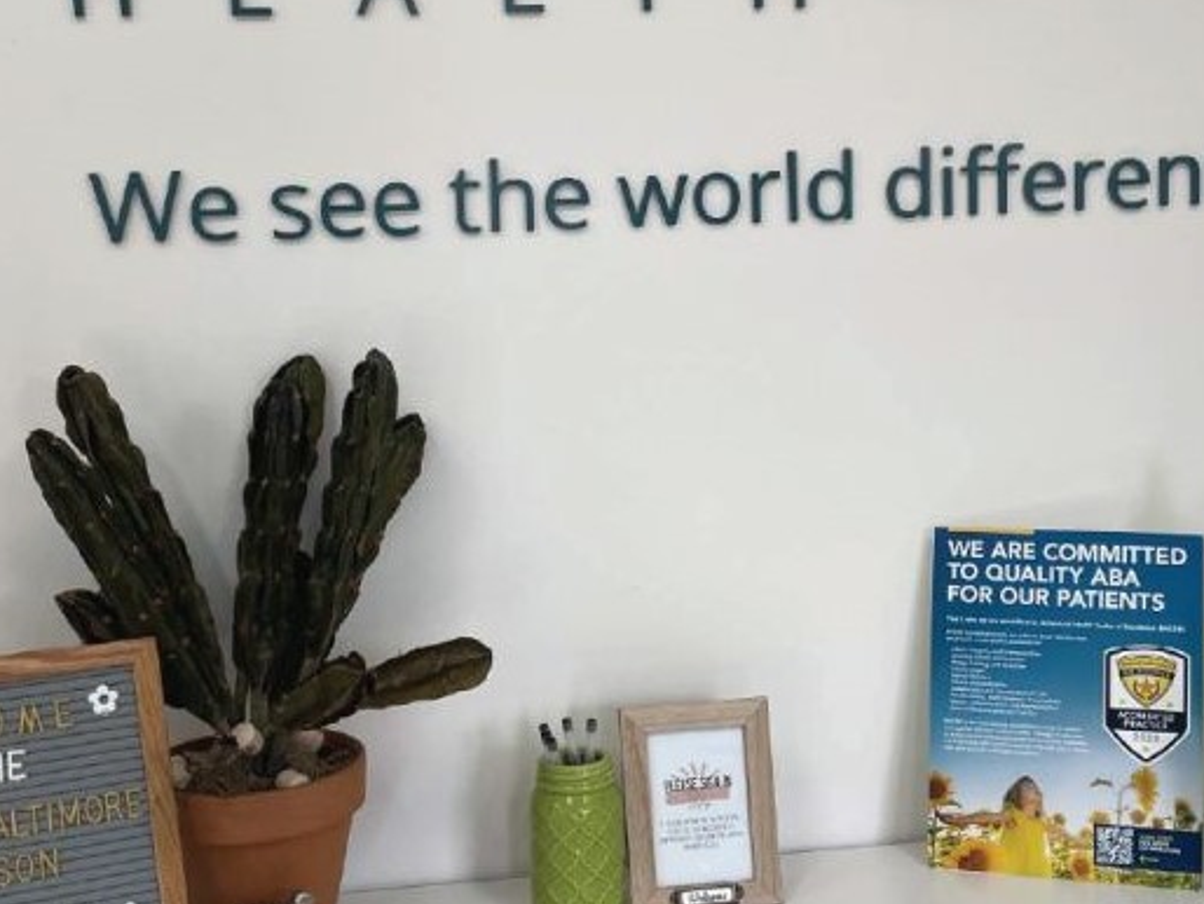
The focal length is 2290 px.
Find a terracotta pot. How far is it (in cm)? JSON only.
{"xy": [268, 846], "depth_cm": 150.8}
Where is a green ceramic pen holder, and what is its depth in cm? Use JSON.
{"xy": [577, 846], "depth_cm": 160.0}
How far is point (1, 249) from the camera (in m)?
1.61
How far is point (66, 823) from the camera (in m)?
1.47
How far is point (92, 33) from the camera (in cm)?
160.1
